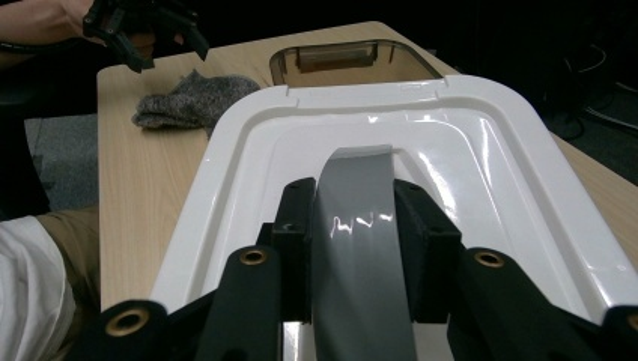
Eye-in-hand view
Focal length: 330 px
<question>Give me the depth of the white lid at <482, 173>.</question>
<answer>0.146m</answer>
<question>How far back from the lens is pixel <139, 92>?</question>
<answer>0.539m</answer>
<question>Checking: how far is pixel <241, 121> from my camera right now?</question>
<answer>0.179m</answer>
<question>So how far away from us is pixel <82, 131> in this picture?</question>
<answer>1.532m</answer>
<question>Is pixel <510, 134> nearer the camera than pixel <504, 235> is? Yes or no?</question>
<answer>no</answer>
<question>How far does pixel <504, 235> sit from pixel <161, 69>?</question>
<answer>0.635m</answer>
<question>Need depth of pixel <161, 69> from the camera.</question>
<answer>0.594m</answer>
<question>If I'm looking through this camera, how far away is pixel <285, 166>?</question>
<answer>0.153m</answer>
